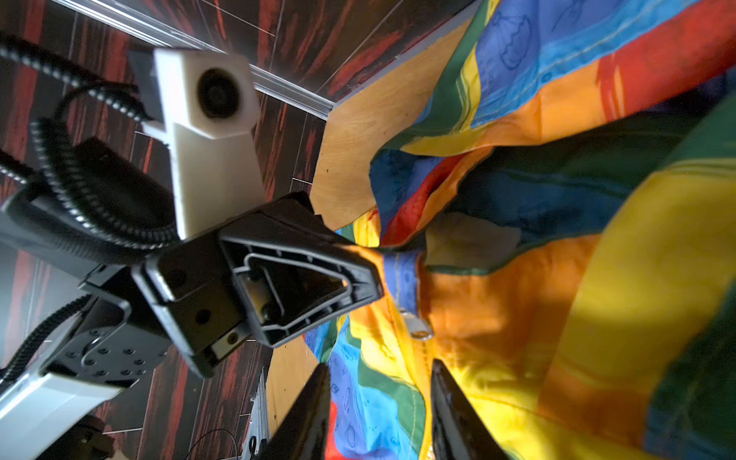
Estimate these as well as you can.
Operator: How far does the surface at (314, 161) lie from the point of view of this shot?
Robot: About 29.2 inches
Operator: Work out which of the surface at (615, 91) and the surface at (229, 143) is closer to the camera.
Robot: The surface at (615, 91)
Operator: Distance from the surface at (262, 372) to the surface at (363, 78)?
Robot: About 31.2 inches
Operator: Quick one: depth of the surface at (219, 395)?
Robot: About 29.2 inches
